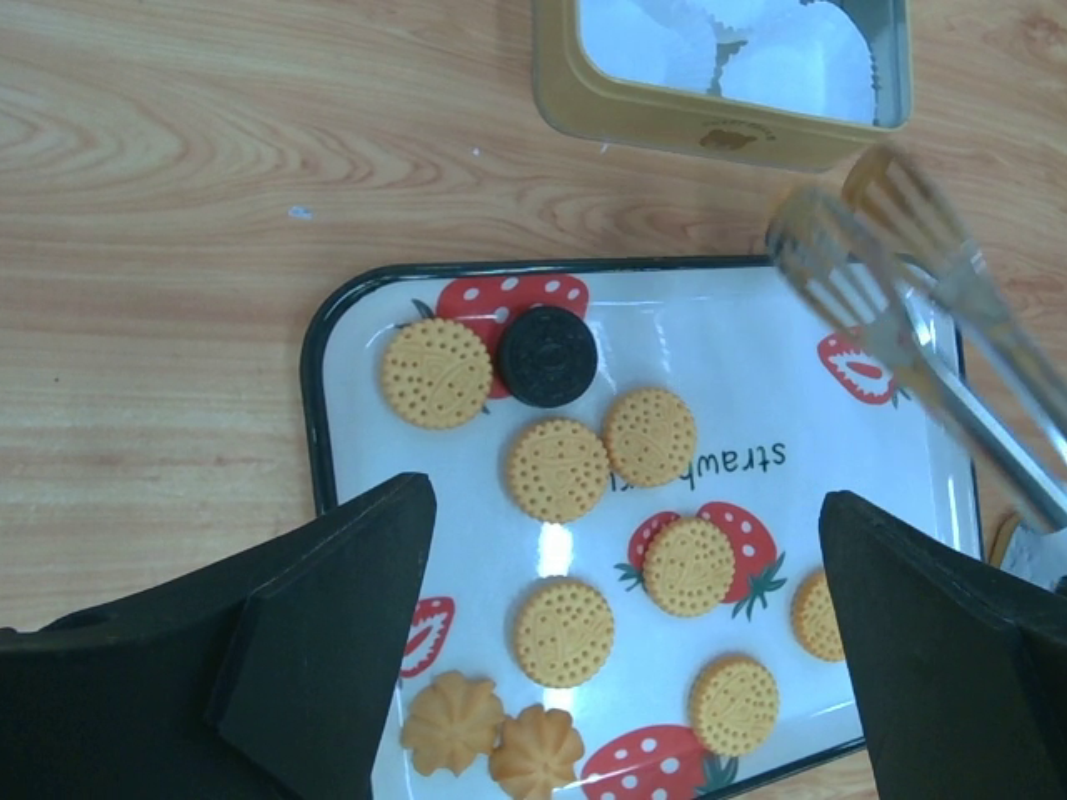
grip width for the golden cookie seen at 567,617 (m): 0.05
measured distance the golden cookie seen at 567,617 to the tray seen at 812,429 (m): 0.17
the tray vs the golden cookie seen at 567,617 farther: tray
